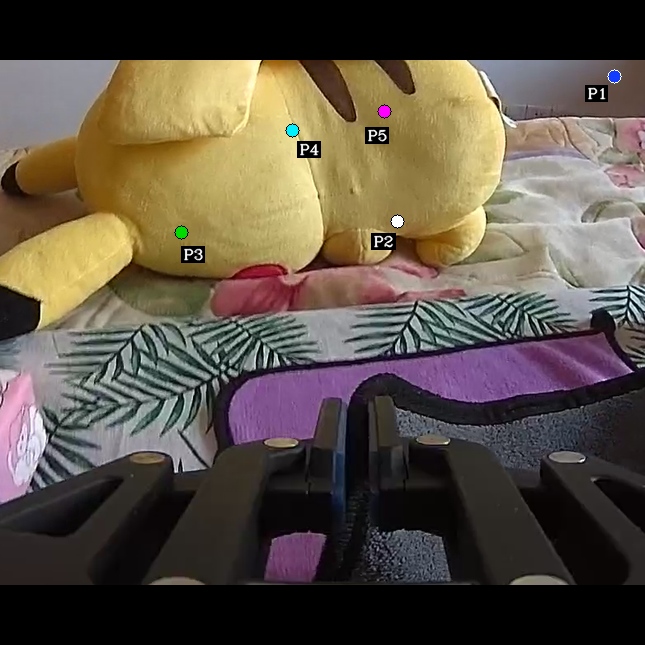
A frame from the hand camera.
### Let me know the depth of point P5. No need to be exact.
0.46 m.

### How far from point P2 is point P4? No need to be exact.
0.12 m.

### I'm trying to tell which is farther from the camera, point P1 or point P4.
Point P1.

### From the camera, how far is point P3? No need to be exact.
0.43 m.

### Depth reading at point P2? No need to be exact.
0.50 m.

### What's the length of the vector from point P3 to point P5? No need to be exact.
0.18 m.

